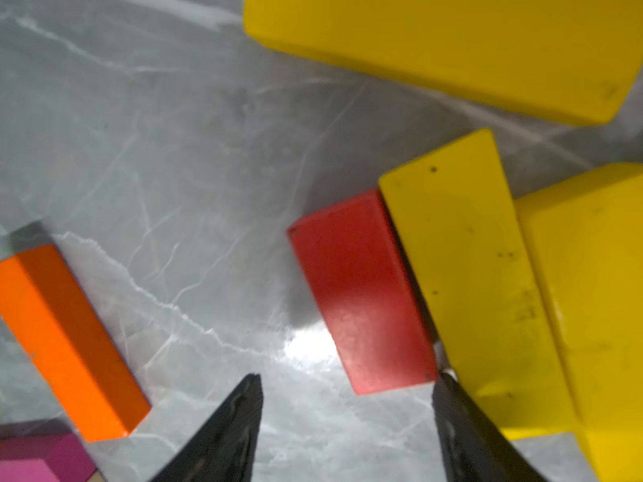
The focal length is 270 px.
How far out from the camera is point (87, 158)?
113 millimetres

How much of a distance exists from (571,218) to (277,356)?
0.110 meters

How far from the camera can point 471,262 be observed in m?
0.069

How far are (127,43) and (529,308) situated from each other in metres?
0.147

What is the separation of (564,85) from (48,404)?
27.2 centimetres

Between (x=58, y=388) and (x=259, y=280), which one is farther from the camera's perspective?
(x=58, y=388)

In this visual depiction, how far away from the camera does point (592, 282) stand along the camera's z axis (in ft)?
0.213

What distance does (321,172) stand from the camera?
0.091 m

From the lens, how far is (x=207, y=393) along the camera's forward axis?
0.135 m

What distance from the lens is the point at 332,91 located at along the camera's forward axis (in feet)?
0.273

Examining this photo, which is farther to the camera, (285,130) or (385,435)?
(385,435)

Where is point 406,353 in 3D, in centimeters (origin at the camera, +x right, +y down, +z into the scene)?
(2.7, 3.3, 8.3)

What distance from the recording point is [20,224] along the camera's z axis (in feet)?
0.433

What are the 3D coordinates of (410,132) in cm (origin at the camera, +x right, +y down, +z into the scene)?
(2.8, -3.1, 8.1)

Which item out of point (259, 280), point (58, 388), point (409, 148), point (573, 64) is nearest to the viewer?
point (573, 64)

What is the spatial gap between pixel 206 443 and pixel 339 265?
0.052m

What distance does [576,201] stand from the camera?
6.3 cm
